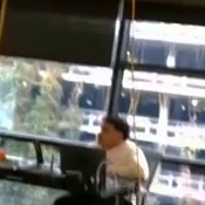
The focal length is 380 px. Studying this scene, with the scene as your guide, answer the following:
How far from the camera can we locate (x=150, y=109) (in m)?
3.364

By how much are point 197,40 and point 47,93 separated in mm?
1430

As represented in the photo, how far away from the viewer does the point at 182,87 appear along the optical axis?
3288mm

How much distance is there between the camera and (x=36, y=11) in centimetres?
379.2

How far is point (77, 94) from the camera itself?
11.794ft

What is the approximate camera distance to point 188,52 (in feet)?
10.821

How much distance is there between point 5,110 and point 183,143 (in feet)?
5.451

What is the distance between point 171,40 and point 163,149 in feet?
3.145

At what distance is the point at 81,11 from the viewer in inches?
143.62

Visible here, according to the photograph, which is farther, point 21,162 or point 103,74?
point 103,74

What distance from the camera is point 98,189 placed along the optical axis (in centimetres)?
215.3

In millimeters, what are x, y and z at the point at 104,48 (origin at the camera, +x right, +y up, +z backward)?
(42, 476, -3549)

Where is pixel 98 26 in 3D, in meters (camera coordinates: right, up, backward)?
(-0.007, 0.674, -3.583)

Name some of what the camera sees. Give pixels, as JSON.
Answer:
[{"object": "seated person", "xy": [97, 200]}]

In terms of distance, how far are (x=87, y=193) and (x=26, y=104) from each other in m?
1.775

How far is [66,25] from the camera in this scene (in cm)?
368.5
